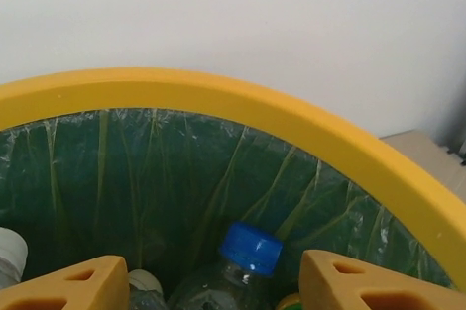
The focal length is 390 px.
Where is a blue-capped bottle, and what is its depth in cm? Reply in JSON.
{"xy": [219, 306], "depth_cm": 19.1}
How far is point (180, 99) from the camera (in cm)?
20.0
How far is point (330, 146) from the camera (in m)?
0.174
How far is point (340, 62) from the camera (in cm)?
51.3
